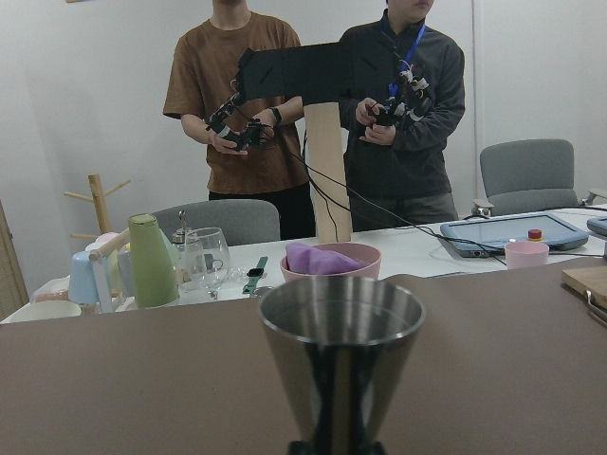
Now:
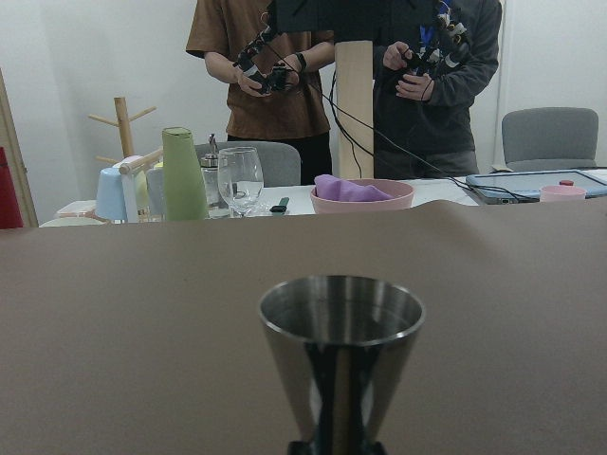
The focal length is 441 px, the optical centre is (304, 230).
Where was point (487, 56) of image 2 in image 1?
[453, 102]
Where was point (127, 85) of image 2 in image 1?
[111, 142]
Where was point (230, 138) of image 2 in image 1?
[212, 195]
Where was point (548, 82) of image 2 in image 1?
[522, 114]
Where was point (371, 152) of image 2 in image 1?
[347, 207]
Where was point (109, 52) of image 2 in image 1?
[93, 111]
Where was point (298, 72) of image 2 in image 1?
[273, 126]
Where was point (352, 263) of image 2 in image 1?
hidden
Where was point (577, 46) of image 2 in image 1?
[546, 79]
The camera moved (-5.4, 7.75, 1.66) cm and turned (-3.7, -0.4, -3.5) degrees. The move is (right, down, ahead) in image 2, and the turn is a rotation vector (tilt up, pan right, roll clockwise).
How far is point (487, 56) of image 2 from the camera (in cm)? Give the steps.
Match in image 1: (453, 102)
Lens distortion: small
Corrected for the turn = (453, 102) rotated by (3.7, 0.4, 3.5) degrees = (468, 80)
Disparity in y = 80 − 56 = 24 px
Pixels from centre = 80 − 230 = -150 px
Depth = (focal length × move down − pixels from centre × move ahead) / disparity = (441 × 7.75 − (-150) × 1.66) / 24 = (3417.75 − (-249)) / 24 = 3666.75 / 24 = 152.8 cm
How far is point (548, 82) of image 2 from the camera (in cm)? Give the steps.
Match in image 1: (522, 114)
Lens distortion: small
Corrected for the turn = (522, 114) rotated by (3.7, 0.4, 3.5) degrees = (538, 97)
Disparity in y = 97 − 82 = 15 px
Pixels from centre = 97 − 230 = -133 px
Depth = (focal length × move down − pixels from centre × move ahead) / disparity = (441 × 7.75 − (-133) × 1.66) / 15 = (3417.75 − (-220.78)) / 15 = 3638.53 / 15 = 242.6 cm
